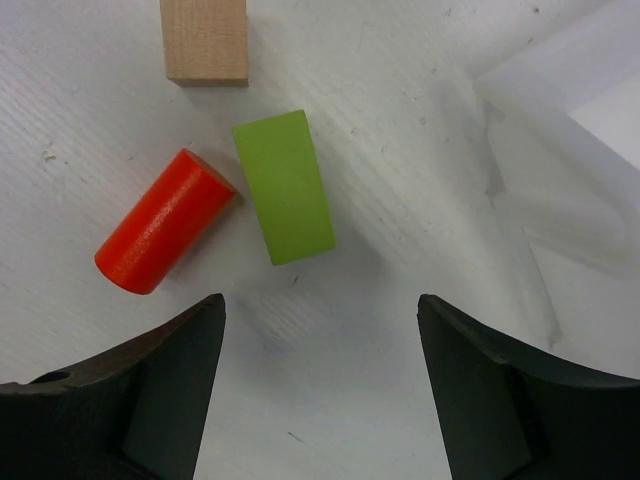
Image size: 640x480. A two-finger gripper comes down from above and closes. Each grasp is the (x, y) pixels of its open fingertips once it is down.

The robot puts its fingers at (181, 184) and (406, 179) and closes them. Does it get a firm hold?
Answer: No

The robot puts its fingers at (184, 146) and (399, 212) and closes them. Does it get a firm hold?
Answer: No

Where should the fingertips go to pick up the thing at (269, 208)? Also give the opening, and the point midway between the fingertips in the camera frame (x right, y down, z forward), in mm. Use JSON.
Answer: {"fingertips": [[244, 269], [329, 94]], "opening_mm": 74, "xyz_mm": [-16, -23, 149]}

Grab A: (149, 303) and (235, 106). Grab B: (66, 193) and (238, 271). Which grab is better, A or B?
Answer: B

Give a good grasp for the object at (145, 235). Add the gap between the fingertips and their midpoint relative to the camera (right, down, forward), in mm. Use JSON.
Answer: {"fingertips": [[117, 177], [219, 256]], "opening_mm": 45, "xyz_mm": [-58, -10, 145]}

